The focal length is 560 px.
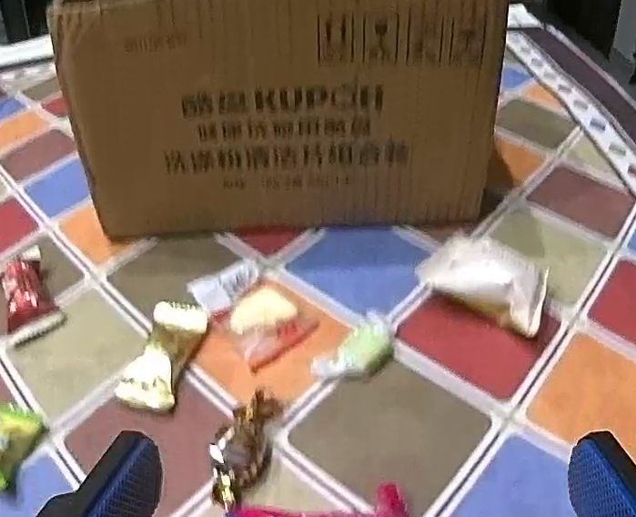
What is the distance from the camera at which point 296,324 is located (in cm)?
27.3

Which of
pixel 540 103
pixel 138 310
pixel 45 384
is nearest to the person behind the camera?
pixel 45 384

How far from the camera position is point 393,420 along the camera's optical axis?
23.4 cm

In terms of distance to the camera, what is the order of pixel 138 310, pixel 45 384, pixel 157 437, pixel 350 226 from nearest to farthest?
pixel 157 437
pixel 45 384
pixel 138 310
pixel 350 226

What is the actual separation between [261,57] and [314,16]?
1.28 inches

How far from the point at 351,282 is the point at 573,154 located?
8.80 inches

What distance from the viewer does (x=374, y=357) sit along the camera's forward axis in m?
0.25

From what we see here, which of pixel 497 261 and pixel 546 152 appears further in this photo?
pixel 546 152

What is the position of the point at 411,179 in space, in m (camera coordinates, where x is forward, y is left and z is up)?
(0.308, -0.052, 0.044)

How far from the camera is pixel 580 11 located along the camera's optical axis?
279.3 centimetres

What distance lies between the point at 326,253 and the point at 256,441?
0.13 metres

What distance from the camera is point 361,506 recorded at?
205mm

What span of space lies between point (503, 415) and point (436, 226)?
13.6 centimetres

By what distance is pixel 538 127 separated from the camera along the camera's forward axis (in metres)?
0.43

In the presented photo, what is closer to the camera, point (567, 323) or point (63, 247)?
point (567, 323)

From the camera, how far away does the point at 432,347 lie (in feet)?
0.87

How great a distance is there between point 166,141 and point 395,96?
0.12 m

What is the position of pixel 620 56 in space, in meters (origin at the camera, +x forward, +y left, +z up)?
(2.371, -1.482, 1.020)

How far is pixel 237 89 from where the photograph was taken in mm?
269

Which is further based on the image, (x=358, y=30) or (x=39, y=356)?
(x=39, y=356)

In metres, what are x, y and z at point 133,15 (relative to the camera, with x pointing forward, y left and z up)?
(0.240, 0.089, 0.115)

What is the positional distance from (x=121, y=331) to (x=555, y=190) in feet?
0.95

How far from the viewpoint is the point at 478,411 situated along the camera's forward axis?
9.25 inches
